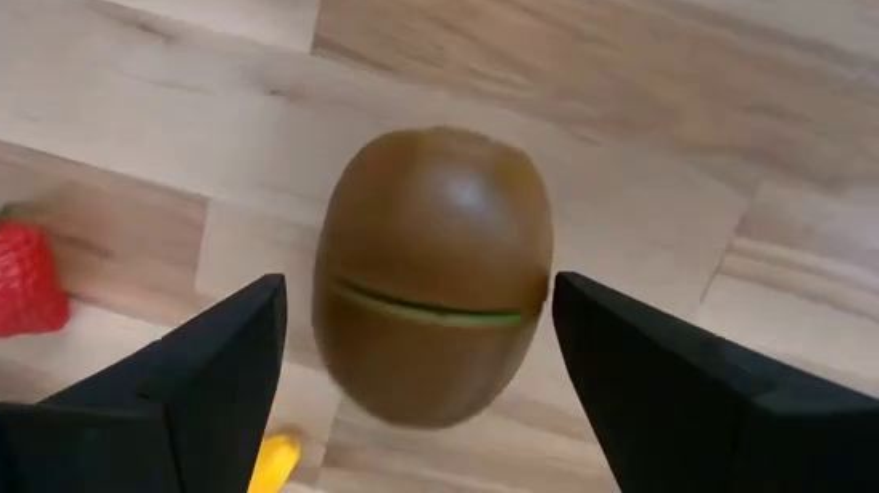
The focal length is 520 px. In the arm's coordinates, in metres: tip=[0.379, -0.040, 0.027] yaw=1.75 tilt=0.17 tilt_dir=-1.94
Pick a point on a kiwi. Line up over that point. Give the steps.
Kiwi: at (434, 272)
Going straight down, the gripper lands at: (427, 292)
Gap right in the image ≈ 0.002 m
Gap up in the image ≈ 0.009 m
Image right, in the arm's axes = (cos(yaw), sin(yaw)) = (cos(1.75), sin(1.75)) = (-0.178, 0.984)
Image up, in the arm's axes = (-sin(yaw), cos(yaw)) = (-0.984, -0.178)
Move = gap right · image right + gap up · image up = 0.002 · (-0.178, 0.984) + 0.009 · (-0.984, -0.178) = (-0.009, 0.000) m
Goal = tip + move = (0.379, -0.040) + (-0.009, 0.000) = (0.370, -0.040) m
Length of the move = √((-0.009)² + 0.000²) = 0.009 m
Lined up before moving (within 0.02 m)? 0.009 < 0.02, so yes
